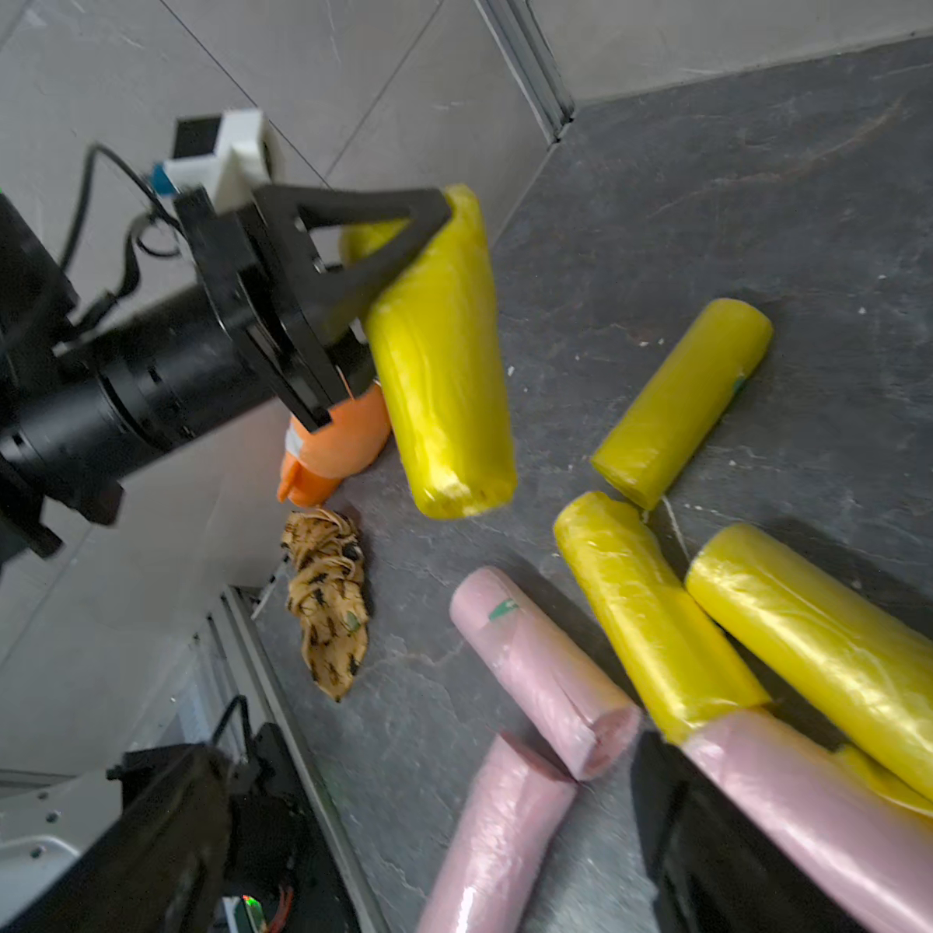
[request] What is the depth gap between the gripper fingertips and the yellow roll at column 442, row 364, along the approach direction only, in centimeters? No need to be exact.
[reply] 13 cm more.
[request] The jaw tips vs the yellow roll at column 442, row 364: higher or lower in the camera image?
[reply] The jaw tips are lower in the camera image.
